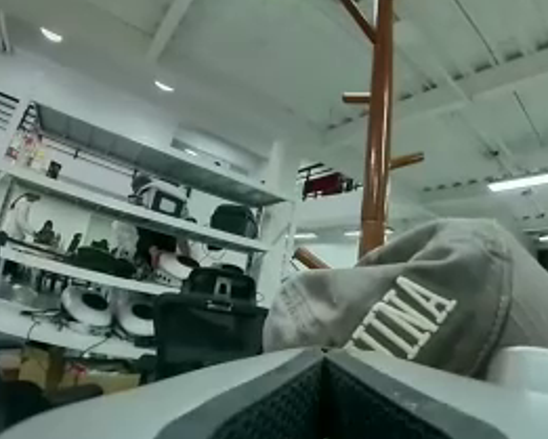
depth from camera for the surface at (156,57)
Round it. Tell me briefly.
222 centimetres, roughly.
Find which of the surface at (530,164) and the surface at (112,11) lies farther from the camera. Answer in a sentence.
My answer is the surface at (530,164).
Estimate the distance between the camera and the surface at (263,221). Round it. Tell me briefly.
Roughly 261 centimetres.
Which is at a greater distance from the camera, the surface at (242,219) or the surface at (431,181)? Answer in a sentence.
The surface at (431,181) is further.
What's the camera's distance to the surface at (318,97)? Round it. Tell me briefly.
262 centimetres or so.
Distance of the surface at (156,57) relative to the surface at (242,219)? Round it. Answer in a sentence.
It comes to 141 centimetres.
